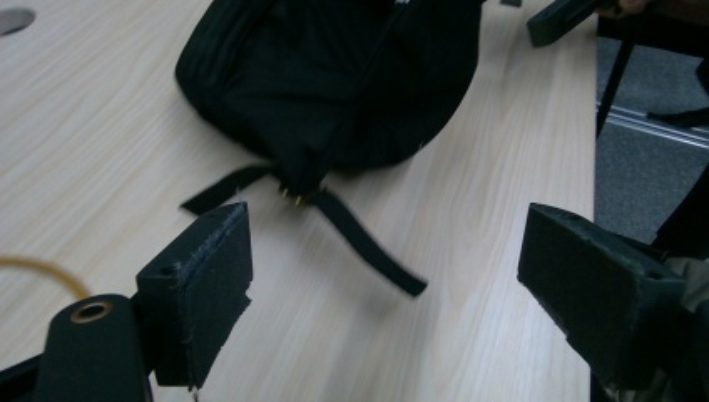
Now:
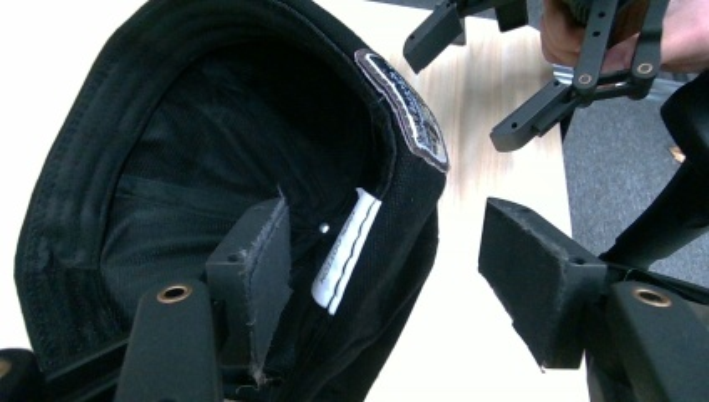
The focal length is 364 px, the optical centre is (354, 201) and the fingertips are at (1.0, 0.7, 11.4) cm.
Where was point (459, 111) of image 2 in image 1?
[508, 47]
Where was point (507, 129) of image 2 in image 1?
[541, 17]
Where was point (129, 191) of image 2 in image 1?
[252, 50]
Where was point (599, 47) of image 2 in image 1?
out of view
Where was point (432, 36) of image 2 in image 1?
out of view
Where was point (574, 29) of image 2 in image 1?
out of view
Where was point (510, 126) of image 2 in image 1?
[543, 15]
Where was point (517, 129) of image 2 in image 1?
[548, 17]
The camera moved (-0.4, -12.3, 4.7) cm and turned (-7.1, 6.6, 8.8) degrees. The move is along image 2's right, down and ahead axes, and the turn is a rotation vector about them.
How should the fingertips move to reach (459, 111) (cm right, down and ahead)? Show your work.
In image 1: (508, 47)
Lens distortion: small
With the camera's turn undone = (508, 47) rotated by (7.1, -6.6, -8.8) degrees = (440, -22)
Disparity in y = -22 - 111 = -133 px
Pixels from centre = -22 - 201 = -223 px
Depth = (focal length * move down - pixels from centre * move ahead) / disparity = (364 * (-12.3) - (-223) * 4.7) / (-133) = (-4477.2 - (-1048.1)) / (-133) = -3429.1 / (-133) = 25.8 cm
Right of the camera = (x - centre x) * depth / focal length = (459 - 354) * 25.8 / 364 = 7.4 cm
Down from the camera = (y - centre y) * depth / focal length = (111 - 201) * 25.8 / 364 = -6.4 cm
From the fingertips = (right, down, depth) - fingertips = (7.4, -6.4, 25.8) - (1.0, 0.7, 11.4) = (6.4, -7.1, 14.4) cm
Would the fingertips close on that exact spot? no
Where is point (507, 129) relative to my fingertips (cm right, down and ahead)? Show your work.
In image 1: (541, 17)
Lens distortion: small
With the camera's turn undone = (541, 17) rotated by (7.1, -6.6, -8.8) degrees = (469, -58)
Disparity in y = -58 - 129 = -187 px
Pixels from centre = -58 - 201 = -259 px
Depth = (focal length * move down - pixels from centre * move ahead) / disparity = (364 * (-12.3) - (-259) * 4.7) / (-187) = (-4477.2 - (-1217.3)) / (-187) = -3259.9 / (-187) = 17.4 cm
Right of the camera = (x - centre x) * depth / focal length = (507 - 354) * 17.4 / 364 = 7.3 cm
Down from the camera = (y - centre y) * depth / focal length = (129 - 201) * 17.4 / 364 = -3.4 cm
From the fingertips = (right, down, depth) - fingertips = (7.3, -3.4, 17.4) - (1.0, 0.7, 11.4) = (6.3, -4.1, 6.0) cm
Would the fingertips close on that exact spot? no
